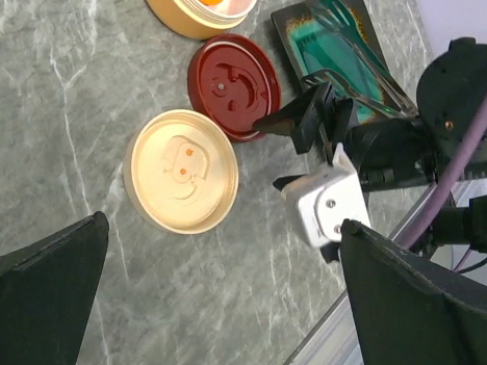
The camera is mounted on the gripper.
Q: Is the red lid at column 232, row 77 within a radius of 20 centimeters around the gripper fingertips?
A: No
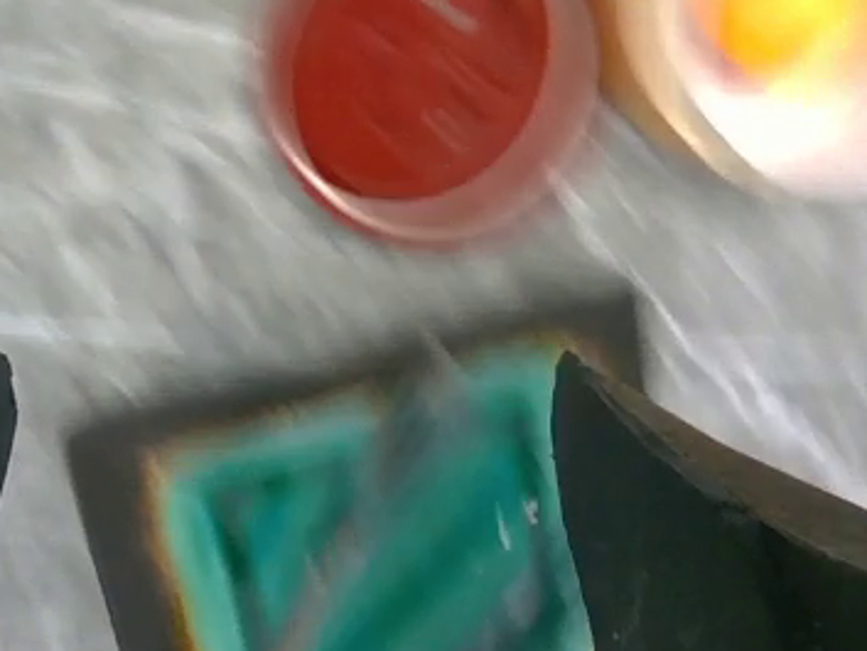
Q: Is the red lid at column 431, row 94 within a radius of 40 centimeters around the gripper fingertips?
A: Yes
